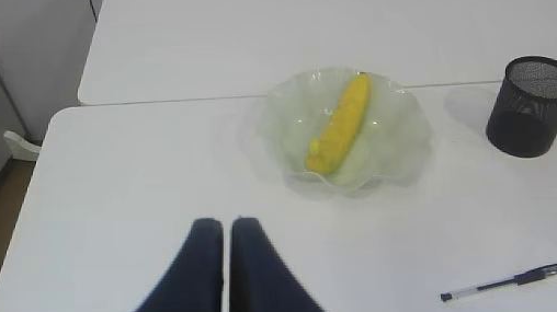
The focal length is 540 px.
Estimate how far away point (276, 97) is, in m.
0.75
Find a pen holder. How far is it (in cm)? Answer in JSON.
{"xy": [526, 106], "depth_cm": 64.8}
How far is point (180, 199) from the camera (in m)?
0.69
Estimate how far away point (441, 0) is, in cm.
95.5
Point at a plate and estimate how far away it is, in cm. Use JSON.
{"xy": [401, 134], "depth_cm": 72.1}
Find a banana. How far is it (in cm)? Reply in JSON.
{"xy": [341, 122], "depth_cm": 70.5}
